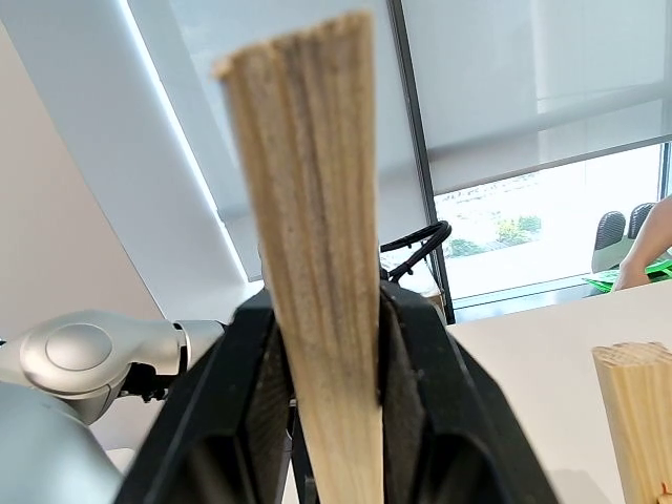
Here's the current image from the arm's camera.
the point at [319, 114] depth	6 cm.
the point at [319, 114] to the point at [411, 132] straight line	138 cm.
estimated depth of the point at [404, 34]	115 cm.
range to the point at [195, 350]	32 cm.
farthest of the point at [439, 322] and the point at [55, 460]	The point at [55, 460].
